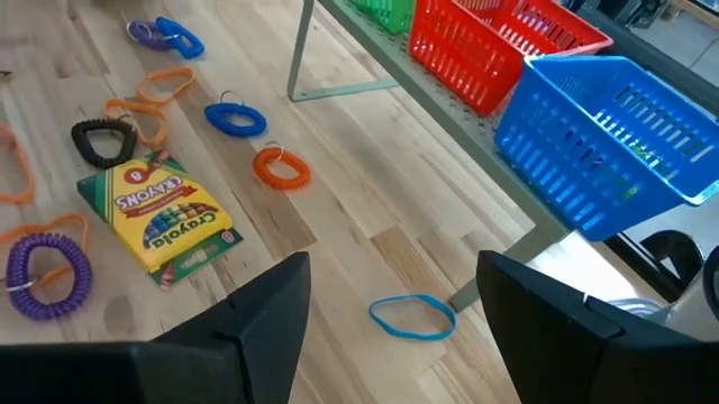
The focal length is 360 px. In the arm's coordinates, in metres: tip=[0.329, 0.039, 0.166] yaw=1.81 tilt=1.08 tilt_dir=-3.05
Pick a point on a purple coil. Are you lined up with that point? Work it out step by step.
Purple coil: pixel (38, 310)
Where the gripper would land, going straight down: (312, 398)
Gap right in the picture ≈ -0.178 m
Gap up in the picture ≈ 0.036 m
Picture right, in the arm's axes = (cos(yaw), sin(yaw)) = (cos(1.81), sin(1.81)) = (-0.237, 0.972)
Picture up, in the arm's axes = (-sin(yaw), cos(yaw)) = (-0.972, -0.237)
Move = gap right * picture right + gap up * picture up = -0.178 * (-0.237, 0.972) + 0.036 * (-0.972, -0.237) = (0.007, -0.182) m
Target = tip + move = (0.329, 0.039) + (0.007, -0.182) = (0.336, -0.143) m
Distance to move = sqrt(0.007^2 + (-0.182)^2) = 0.182 m
Lined up (within 0.02 m)? 0.182 >= 0.02, so no
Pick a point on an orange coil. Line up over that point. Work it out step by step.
Orange coil: pixel (271, 155)
Where the gripper would land, going straight down: (312, 398)
Gap right in the picture ≈ -0.064 m
Gap up in the picture ≈ 0.217 m
Picture right, in the arm's axes = (cos(yaw), sin(yaw)) = (cos(1.81), sin(1.81)) = (-0.237, 0.972)
Picture up, in the arm's axes = (-sin(yaw), cos(yaw)) = (-0.972, -0.237)
Move = gap right * picture right + gap up * picture up = -0.064 * (-0.237, 0.972) + 0.217 * (-0.972, -0.237) = (-0.196, -0.114) m
Target = tip + move = (0.329, 0.039) + (-0.196, -0.114) = (0.133, -0.075) m
Distance to move = sqrt((-0.196)^2 + (-0.114)^2) = 0.227 m
Lined up before the move (within 0.02 m)? 0.227 >= 0.02, so no
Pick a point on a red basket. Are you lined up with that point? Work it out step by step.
Red basket: pixel (473, 38)
Where the gripper would land, going straight down: (312, 398)
Gap right in the picture ≈ 0.067 m
Gap up in the picture ≈ 0.192 m
Picture right, in the arm's axes = (cos(yaw), sin(yaw)) = (cos(1.81), sin(1.81)) = (-0.237, 0.972)
Picture up, in the arm's axes = (-sin(yaw), cos(yaw)) = (-0.972, -0.237)
Move = gap right * picture right + gap up * picture up = 0.067 * (-0.237, 0.972) + 0.192 * (-0.972, -0.237) = (-0.203, 0.020) m
Target = tip + move = (0.329, 0.039) + (-0.203, 0.020) = (0.126, 0.059) m
Distance to move = sqrt((-0.203)^2 + 0.020^2) = 0.204 m
Lined up (within 0.02 m)? 0.204 >= 0.02, so no
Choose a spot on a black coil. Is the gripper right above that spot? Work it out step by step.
Black coil: pixel (91, 125)
Where the gripper would land, going straight down: (312, 398)
Gap right in the picture ≈ -0.223 m
Gap up in the picture ≈ 0.204 m
Picture right, in the arm's axes = (cos(yaw), sin(yaw)) = (cos(1.81), sin(1.81)) = (-0.237, 0.972)
Picture up, in the arm's axes = (-sin(yaw), cos(yaw)) = (-0.972, -0.237)
Move = gap right * picture right + gap up * picture up = -0.223 * (-0.237, 0.972) + 0.204 * (-0.972, -0.237) = (-0.145, -0.265) m
Target = tip + move = (0.329, 0.039) + (-0.145, -0.265) = (0.184, -0.226) m
Distance to move = sqrt((-0.145)^2 + (-0.265)^2) = 0.302 m
Lined up (within 0.02 m)? 0.302 >= 0.02, so no
